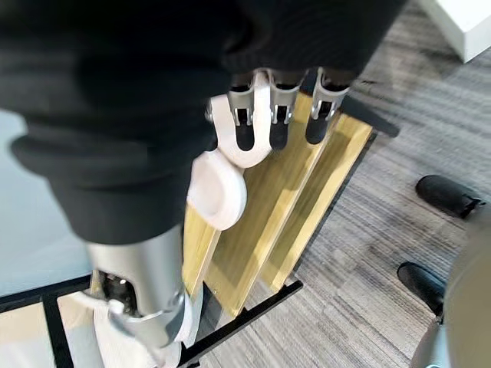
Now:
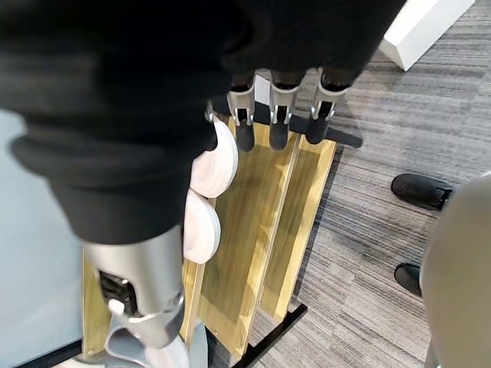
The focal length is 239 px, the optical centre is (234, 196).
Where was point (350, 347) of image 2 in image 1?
[336, 327]
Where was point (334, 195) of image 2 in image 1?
[354, 182]
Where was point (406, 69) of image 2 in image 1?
[466, 61]
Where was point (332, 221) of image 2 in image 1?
[346, 208]
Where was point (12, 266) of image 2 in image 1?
[35, 200]
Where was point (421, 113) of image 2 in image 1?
[470, 112]
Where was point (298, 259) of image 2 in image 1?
[305, 240]
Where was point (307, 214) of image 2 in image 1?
[322, 198]
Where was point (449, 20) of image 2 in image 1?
out of view
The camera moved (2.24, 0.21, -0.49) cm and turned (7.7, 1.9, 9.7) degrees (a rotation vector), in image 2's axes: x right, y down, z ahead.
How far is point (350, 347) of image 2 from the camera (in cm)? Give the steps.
Match in image 1: (336, 327)
Lens distortion: small
With the camera's turn undone = (336, 327) rotated by (-7.7, -1.9, -9.7) degrees = (359, 349)
Parallax in x = 359 - 350 = 9 px, too small to triangulate
Estimated depth ≈ 64.3 cm
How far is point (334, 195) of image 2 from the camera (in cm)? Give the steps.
Match in image 1: (354, 182)
Lens distortion: small
With the camera's turn undone = (354, 182) rotated by (-7.7, -1.9, -9.7) degrees = (342, 195)
Parallax in x = 342 - 334 = 8 px, too small to triangulate
Estimated depth ≈ 64.1 cm
